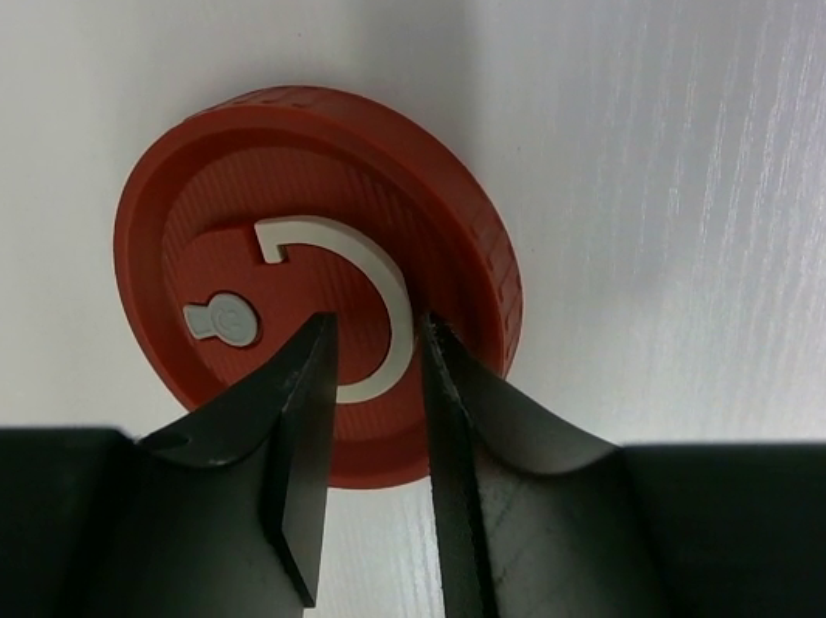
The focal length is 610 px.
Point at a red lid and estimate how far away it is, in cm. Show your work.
Pixel: (323, 168)
Edge pixels: (130, 176), (505, 371)
Span in the image = sqrt((505 - 130)**2 + (371 - 176)**2) = 423 px
True span ~ 10.8 cm
Depth = focal length * true span / span in the image = 610 * 10.8 / 423 = 15.6 cm
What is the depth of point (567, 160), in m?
0.13
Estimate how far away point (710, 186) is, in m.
0.12
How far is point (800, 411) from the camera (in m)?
0.14
